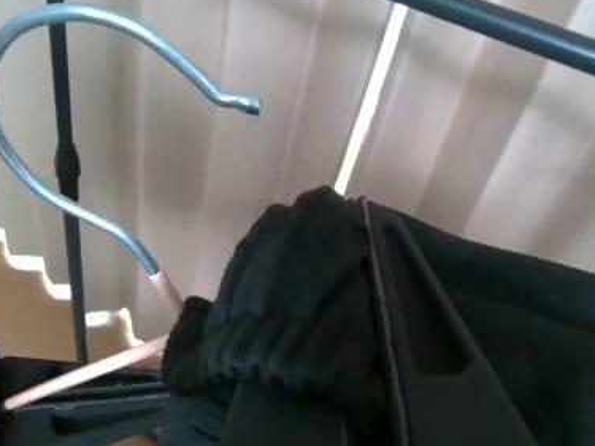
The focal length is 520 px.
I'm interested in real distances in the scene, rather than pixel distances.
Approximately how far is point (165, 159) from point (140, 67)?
17.0cm

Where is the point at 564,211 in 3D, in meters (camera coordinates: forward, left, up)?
(0.699, -0.369, 0.015)

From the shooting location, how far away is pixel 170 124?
2.957 ft

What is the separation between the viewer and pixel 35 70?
951mm

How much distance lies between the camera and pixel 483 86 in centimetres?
66.5

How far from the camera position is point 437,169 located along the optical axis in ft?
2.471

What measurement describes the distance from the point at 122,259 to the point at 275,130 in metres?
0.575

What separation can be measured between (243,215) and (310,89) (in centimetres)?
29.1

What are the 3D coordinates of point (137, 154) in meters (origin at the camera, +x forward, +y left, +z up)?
(0.976, 0.302, 0.128)

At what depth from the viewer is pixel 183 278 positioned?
1.134 m

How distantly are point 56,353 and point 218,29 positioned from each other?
3.243 feet

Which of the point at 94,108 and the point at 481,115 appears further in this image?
the point at 94,108

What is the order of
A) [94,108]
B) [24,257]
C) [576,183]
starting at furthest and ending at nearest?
[24,257], [94,108], [576,183]

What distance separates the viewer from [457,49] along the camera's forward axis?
65.3cm

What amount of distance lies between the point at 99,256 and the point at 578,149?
1021mm

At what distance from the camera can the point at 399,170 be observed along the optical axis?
779mm

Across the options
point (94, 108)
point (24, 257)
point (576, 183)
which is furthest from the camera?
point (24, 257)

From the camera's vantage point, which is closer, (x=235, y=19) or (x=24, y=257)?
(x=235, y=19)

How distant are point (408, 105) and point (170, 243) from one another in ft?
1.949

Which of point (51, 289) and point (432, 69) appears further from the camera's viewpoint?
point (51, 289)

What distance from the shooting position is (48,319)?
1.403m

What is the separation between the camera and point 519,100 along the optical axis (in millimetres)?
649

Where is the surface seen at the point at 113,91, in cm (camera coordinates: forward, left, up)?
(91.2, 32.3, 23.1)
